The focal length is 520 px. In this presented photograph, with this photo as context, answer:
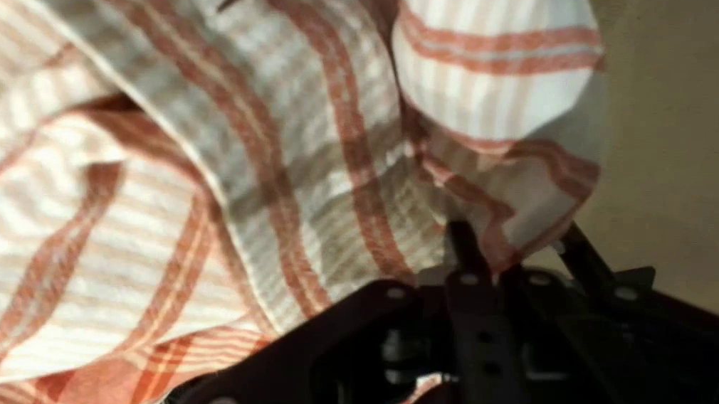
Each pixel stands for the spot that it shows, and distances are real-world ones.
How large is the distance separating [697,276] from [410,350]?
1989mm

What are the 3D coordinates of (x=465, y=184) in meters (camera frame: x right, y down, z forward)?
(0.033, -0.005, 0.160)

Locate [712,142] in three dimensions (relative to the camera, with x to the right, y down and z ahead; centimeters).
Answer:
(96.6, -16.3, 140.2)

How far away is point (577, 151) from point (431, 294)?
0.06m

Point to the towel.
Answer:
[315,100]

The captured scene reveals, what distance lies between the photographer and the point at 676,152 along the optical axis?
55.64 inches

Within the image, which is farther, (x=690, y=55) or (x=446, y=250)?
(x=690, y=55)

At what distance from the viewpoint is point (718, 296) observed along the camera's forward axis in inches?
71.46

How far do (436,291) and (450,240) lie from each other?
0.091ft

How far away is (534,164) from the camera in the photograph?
147 mm

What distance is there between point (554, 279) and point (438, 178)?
5.2 cm

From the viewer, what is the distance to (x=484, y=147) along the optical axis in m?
0.15

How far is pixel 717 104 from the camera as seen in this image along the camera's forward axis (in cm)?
131.4

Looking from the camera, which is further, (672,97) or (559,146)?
(672,97)

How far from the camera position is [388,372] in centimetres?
12.3

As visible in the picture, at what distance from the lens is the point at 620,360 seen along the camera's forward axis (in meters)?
0.09

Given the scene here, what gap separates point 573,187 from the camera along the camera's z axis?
14.4 centimetres

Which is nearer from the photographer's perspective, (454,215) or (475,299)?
(475,299)
